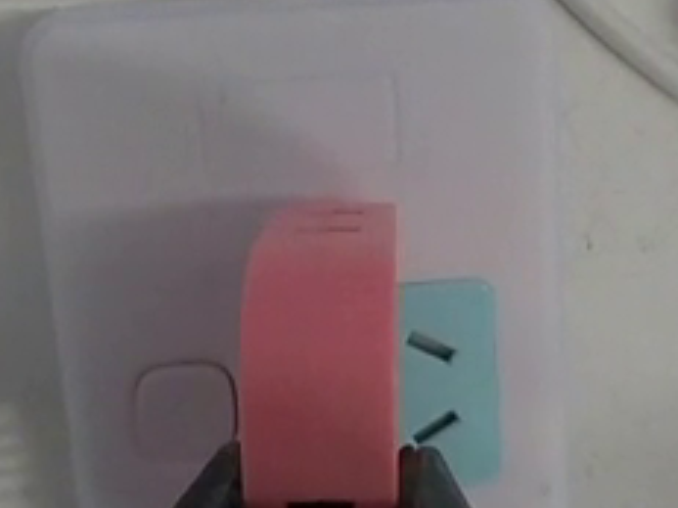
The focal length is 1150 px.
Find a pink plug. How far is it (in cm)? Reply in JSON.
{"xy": [318, 409], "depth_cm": 12.1}
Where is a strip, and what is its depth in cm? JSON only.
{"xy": [294, 101], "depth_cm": 17.2}
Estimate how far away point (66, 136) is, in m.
0.163
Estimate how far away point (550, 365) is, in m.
0.192
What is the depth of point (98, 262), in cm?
16.7
